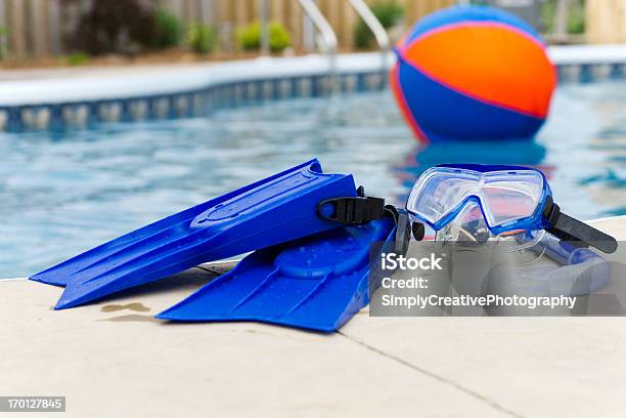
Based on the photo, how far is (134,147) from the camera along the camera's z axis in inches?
326

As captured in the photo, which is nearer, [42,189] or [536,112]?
[42,189]

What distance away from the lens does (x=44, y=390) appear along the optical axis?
2242 millimetres

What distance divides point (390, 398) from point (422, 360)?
0.26 m

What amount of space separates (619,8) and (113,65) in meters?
8.61

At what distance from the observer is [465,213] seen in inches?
127

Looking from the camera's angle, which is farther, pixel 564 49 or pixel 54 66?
pixel 564 49

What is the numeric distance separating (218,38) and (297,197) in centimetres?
1265

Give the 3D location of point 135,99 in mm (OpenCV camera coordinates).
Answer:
(-1720, -1056, 10023)

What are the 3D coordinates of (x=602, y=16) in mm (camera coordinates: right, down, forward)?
(4895, -3237, 17453)

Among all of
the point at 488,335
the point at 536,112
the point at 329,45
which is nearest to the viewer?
the point at 488,335

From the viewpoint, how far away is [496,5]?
17.2 metres

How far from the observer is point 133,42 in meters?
14.7

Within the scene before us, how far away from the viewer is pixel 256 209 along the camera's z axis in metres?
3.14

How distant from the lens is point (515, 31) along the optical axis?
7527 mm

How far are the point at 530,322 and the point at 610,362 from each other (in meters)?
0.36

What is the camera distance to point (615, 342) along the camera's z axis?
254cm

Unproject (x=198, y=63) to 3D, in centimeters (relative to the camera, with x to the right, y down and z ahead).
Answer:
(-151, -192, 1365)

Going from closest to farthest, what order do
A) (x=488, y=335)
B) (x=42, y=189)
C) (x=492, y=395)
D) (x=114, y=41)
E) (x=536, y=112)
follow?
(x=492, y=395)
(x=488, y=335)
(x=42, y=189)
(x=536, y=112)
(x=114, y=41)

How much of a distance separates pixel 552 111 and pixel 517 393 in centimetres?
891

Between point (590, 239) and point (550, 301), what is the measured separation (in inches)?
15.2

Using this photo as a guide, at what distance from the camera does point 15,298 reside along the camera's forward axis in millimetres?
3045

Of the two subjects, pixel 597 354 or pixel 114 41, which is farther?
pixel 114 41
